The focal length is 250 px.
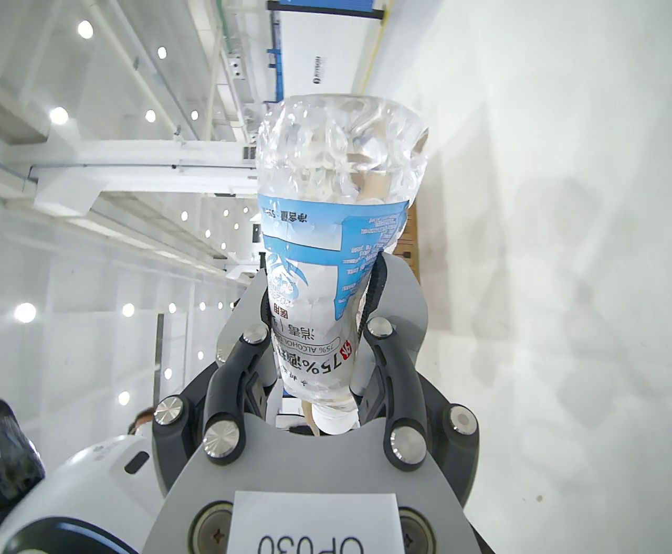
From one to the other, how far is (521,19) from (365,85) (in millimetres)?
2534

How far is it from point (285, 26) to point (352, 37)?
73.6 cm

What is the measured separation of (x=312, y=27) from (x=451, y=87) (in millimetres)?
2209

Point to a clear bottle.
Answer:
(336, 210)

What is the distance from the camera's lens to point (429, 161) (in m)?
1.523

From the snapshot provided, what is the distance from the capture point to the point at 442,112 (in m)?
1.356

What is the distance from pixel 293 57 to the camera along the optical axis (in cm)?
290.7

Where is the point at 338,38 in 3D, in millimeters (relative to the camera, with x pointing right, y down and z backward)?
(191, -2572, -2642)

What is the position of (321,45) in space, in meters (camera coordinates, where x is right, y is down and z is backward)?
(-0.009, -2.566, -2.733)

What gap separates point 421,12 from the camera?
60.19 inches

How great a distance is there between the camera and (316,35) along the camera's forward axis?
262.2 cm

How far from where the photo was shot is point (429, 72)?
1.474 meters

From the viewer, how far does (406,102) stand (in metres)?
1.836

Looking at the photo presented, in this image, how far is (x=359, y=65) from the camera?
9.699ft

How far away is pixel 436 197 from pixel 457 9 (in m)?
0.975
